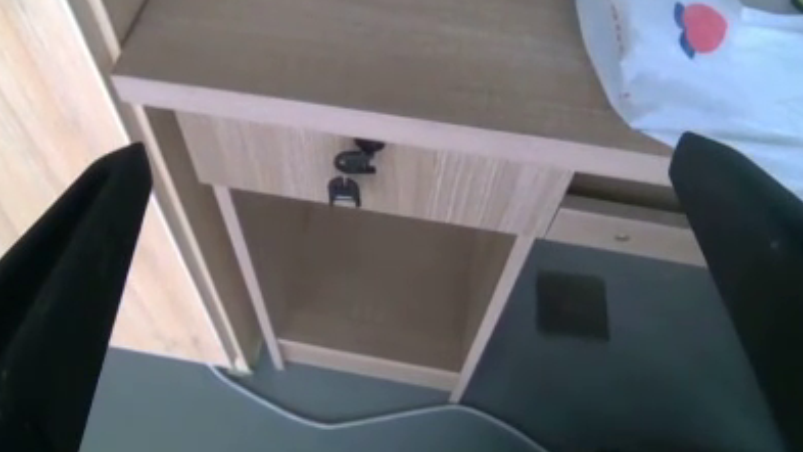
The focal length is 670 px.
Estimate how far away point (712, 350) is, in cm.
107.6
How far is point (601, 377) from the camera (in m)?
1.052
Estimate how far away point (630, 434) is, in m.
1.003
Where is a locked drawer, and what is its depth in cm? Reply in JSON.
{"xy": [442, 187], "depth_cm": 50.9}
